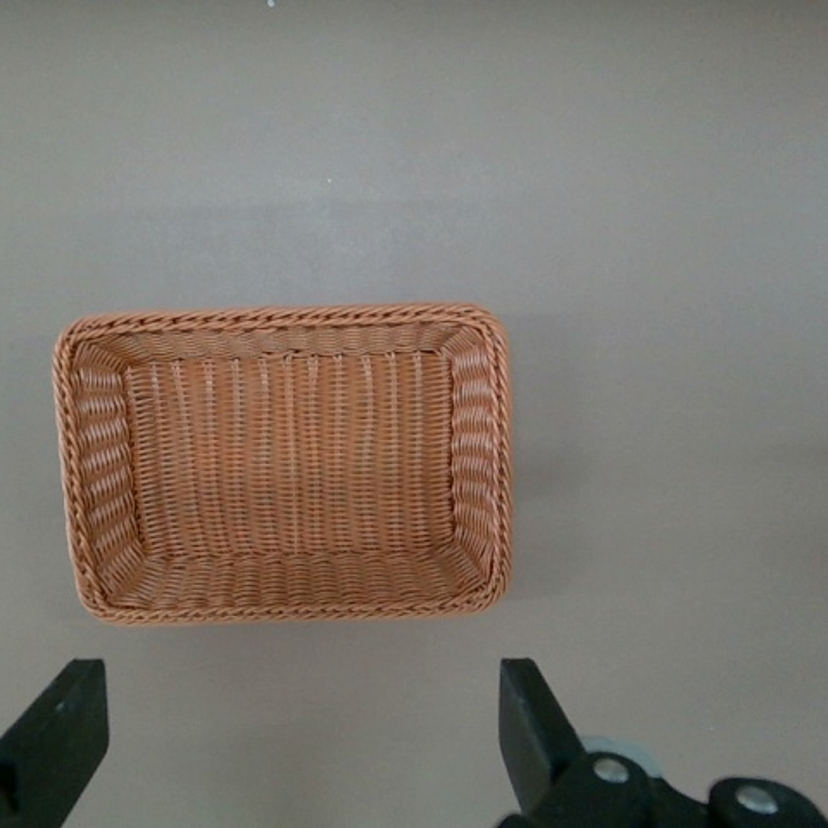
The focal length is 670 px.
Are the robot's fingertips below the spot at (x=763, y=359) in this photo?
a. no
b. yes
b
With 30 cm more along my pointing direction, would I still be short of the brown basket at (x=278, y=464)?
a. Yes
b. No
a
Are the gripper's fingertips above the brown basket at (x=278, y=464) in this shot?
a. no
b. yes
a
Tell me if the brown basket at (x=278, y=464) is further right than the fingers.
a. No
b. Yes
a
